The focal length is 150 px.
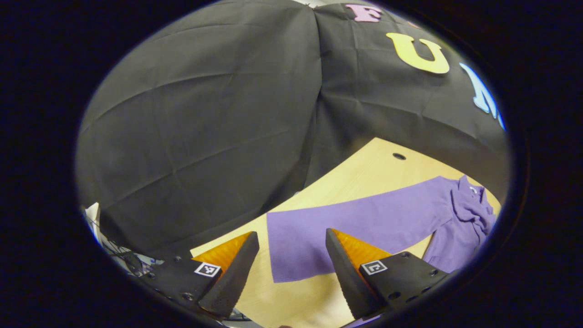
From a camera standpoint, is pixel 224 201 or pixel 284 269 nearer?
pixel 284 269

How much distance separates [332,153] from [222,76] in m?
0.87

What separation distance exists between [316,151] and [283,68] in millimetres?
696

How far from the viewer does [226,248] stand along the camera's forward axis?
0.10m

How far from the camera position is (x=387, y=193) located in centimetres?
29.6

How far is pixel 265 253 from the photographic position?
19.1cm

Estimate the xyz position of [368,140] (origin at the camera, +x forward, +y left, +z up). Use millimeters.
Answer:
(762, -451, 178)

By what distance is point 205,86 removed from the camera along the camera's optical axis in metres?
0.44

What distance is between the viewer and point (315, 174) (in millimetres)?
1187

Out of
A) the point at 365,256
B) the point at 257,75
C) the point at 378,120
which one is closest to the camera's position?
the point at 365,256

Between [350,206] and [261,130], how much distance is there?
1.966ft

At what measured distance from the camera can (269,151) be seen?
79.0 centimetres

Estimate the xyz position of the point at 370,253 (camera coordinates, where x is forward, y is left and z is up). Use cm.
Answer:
(8.6, -6.4, -7.9)

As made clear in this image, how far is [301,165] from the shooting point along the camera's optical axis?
1.02 m

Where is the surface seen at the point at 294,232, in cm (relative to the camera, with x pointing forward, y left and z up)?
(22.9, -0.6, -12.7)

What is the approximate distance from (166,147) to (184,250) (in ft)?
2.31

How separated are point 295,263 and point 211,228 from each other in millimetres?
728

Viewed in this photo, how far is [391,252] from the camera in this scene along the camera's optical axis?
0.16 metres

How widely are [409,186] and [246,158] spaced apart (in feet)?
2.29

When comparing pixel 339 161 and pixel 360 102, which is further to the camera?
pixel 339 161

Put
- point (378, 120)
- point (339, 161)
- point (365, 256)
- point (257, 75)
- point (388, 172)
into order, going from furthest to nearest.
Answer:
point (339, 161)
point (378, 120)
point (257, 75)
point (388, 172)
point (365, 256)

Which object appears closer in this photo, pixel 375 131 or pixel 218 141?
pixel 218 141

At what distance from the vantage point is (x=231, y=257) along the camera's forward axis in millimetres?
89
